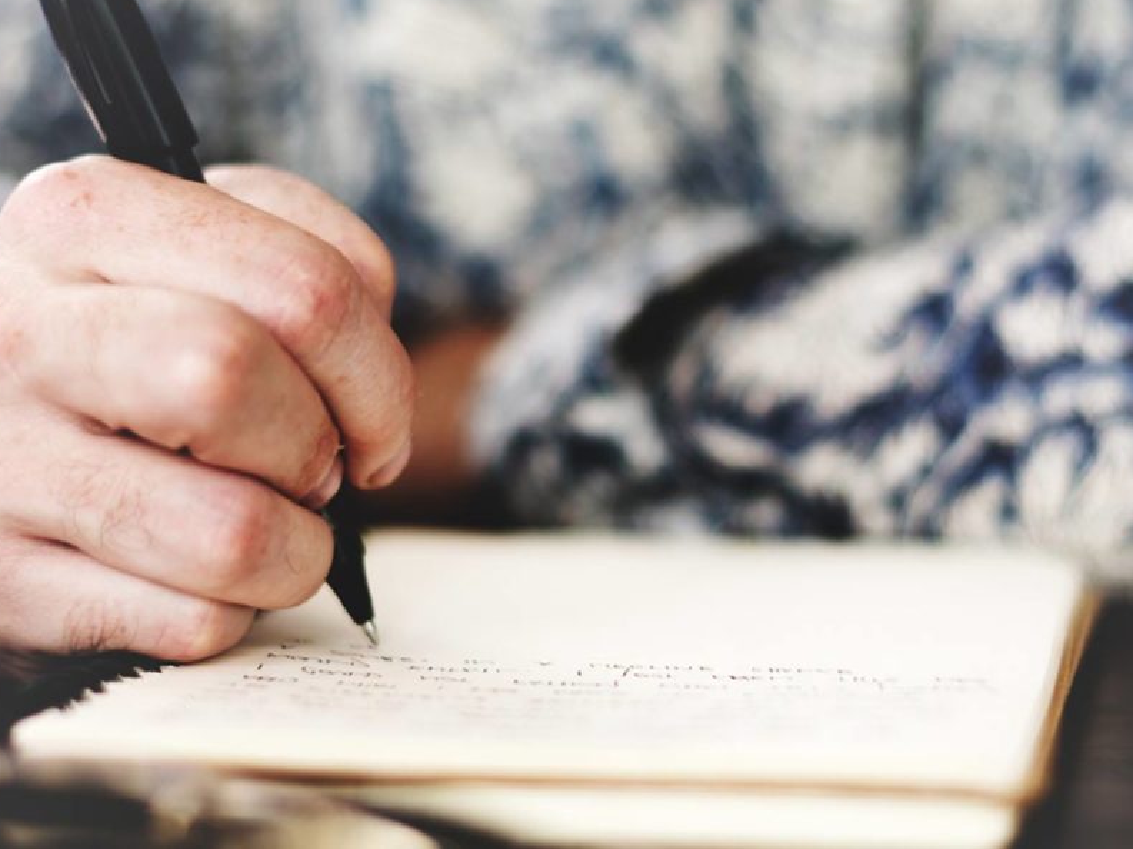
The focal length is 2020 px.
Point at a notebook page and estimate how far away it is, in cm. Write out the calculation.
Location: (627, 671)
Opposite edges: (13, 736), (1059, 649)
Apparent size = √((1059 − 13)² + (736 − 649)²) = 1050 px
Physical size ≈ 18.0 cm
Distance from the camera = focal length × physical size / apparent size = 2020 × 18.0 / 1050 = 34.6 cm
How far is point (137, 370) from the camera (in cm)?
33.6
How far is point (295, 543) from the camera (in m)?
0.353
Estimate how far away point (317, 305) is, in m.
0.343
